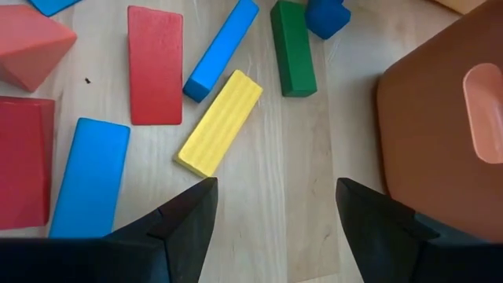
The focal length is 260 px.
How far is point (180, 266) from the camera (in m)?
0.07
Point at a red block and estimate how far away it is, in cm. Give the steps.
Position in the image: (154, 64)
Edge pixels: (129, 65), (182, 65)
Apparent span = 182 - 129 = 53 px
Physical span ~ 2.9 cm
Depth = focal length * physical span / apparent span = 260 * 2.9 / 53 = 14.2 cm
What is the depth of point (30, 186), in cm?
11.7
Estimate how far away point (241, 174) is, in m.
0.17
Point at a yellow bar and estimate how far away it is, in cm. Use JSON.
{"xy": [220, 122], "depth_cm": 15.8}
